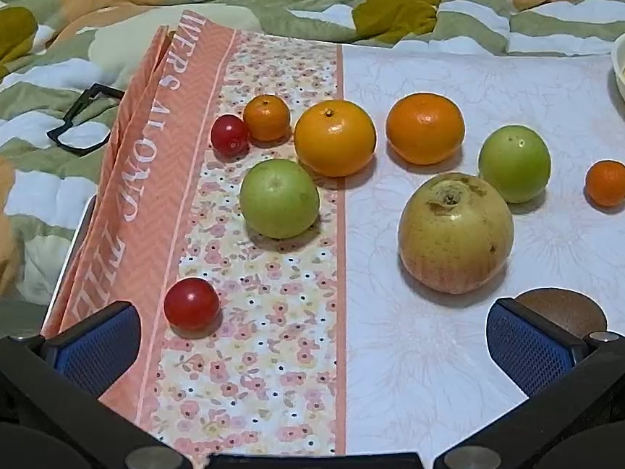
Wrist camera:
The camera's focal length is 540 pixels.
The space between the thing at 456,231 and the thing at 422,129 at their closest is 2.5 inches.
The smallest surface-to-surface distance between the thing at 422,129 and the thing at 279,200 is 3.1 inches.
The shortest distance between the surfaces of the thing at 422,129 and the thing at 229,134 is 4.2 inches.
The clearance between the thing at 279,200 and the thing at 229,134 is 2.4 inches.
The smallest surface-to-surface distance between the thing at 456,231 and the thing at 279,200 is 2.2 inches.
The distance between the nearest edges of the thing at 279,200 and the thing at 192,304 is 2.0 inches.
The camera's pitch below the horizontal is 52 degrees.
